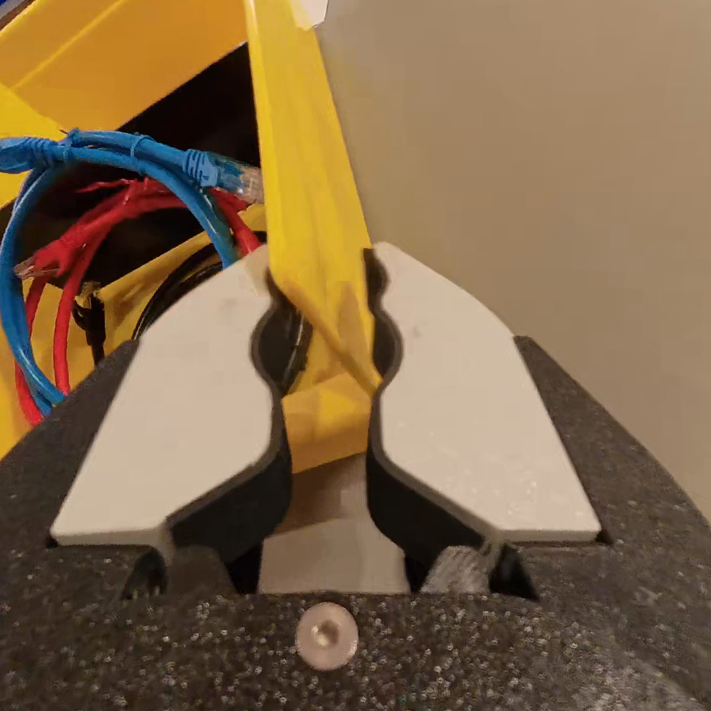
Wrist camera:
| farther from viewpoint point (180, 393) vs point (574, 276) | point (574, 276) |
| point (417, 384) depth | 86 mm |
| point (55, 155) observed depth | 190 mm |
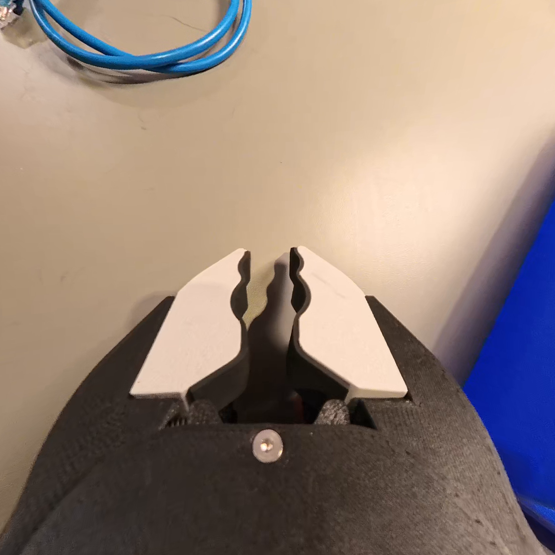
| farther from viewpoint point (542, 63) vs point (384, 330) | point (542, 63) |
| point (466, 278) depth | 167 mm |
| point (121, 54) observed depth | 146 mm |
